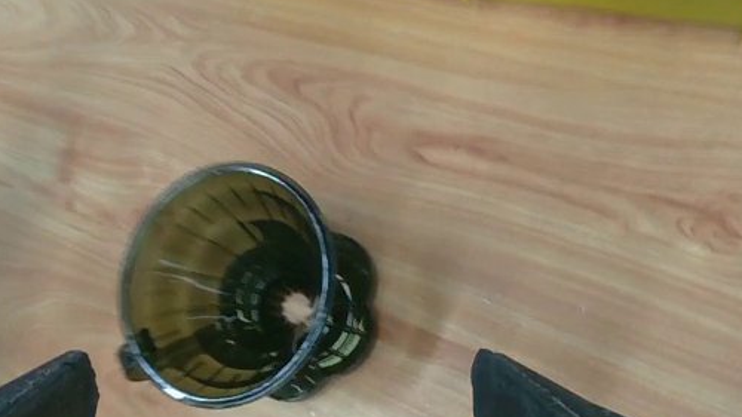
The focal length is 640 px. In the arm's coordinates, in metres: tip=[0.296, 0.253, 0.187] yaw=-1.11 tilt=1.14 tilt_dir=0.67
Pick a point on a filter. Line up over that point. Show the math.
Filter: pixel (250, 324)
Where the gripper would land: (429, 400)
Error right in the image: about -0.086 m
Error up in the image: about 0.040 m
Image right, in the arm's axes = (cos(yaw), sin(yaw)) = (cos(-1.11), sin(-1.11)) = (0.445, -0.896)
Image up, in the arm's axes = (-sin(yaw), cos(yaw)) = (0.896, 0.445)
Move = error right * image right + error up * image up = -0.086 * (0.445, -0.896) + 0.040 * (0.896, 0.445) = (-0.002, 0.095) m
Goal = tip + move = (0.296, 0.253) + (-0.002, 0.095) = (0.294, 0.348) m
Distance to move = sqrt((-0.002)^2 + 0.095^2) = 0.095 m
Lined up before the move (within 0.02 m)? 0.095 >= 0.02, so no
